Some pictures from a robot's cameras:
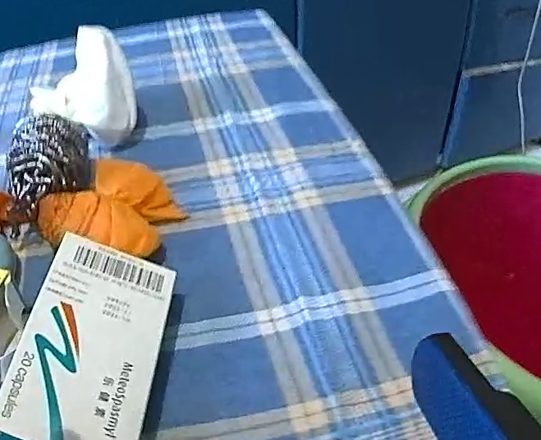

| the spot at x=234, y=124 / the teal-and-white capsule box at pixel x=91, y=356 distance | 18.6 cm |
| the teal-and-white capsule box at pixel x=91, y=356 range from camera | 16.3 cm |
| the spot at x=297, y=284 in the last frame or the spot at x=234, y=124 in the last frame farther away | the spot at x=234, y=124 in the last frame |
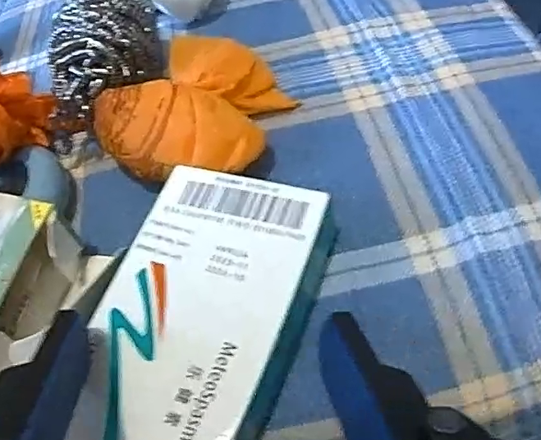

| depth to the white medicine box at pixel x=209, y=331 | 11.7 cm |
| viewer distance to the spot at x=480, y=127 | 16.4 cm |
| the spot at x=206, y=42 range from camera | 19.0 cm |
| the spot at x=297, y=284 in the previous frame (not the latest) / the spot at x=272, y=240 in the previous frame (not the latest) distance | 2.9 cm |
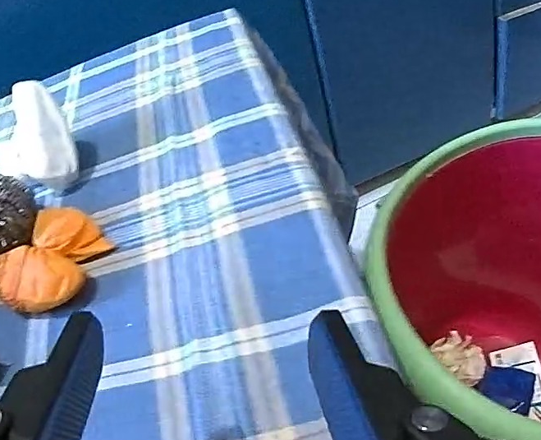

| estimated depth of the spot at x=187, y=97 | 34.2 cm |
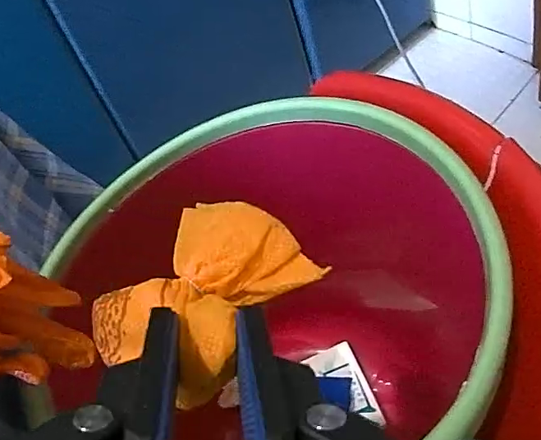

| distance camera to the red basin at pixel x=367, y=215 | 32.6 cm |
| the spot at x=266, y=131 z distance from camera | 30.9 cm |
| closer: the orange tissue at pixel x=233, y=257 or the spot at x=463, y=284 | the orange tissue at pixel x=233, y=257 |
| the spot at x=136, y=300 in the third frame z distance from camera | 23.0 cm |
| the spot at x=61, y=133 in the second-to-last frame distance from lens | 28.7 cm |
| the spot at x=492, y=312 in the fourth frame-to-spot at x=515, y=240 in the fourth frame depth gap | 3.4 cm |
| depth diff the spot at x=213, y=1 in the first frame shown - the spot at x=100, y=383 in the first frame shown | 48.3 cm |
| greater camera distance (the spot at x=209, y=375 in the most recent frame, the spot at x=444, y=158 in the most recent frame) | the spot at x=444, y=158 in the most recent frame |
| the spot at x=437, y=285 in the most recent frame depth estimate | 30.5 cm |
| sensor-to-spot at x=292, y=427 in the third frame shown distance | 17.4 cm |
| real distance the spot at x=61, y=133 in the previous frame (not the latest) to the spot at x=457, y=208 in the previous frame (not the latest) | 28.5 cm |
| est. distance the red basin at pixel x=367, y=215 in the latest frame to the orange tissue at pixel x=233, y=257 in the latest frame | 19.7 cm |
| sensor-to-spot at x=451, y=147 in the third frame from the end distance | 16.2 cm |
